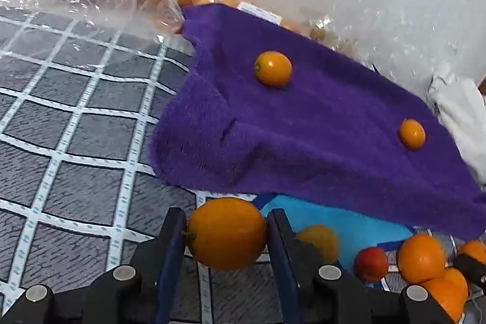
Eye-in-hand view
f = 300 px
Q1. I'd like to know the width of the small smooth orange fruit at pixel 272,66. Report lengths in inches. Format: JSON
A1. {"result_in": 1.3}

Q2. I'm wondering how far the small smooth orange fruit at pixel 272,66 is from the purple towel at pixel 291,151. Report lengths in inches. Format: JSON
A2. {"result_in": 4.5}

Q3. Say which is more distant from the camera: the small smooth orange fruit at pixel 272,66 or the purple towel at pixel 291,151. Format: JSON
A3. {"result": "small smooth orange fruit"}

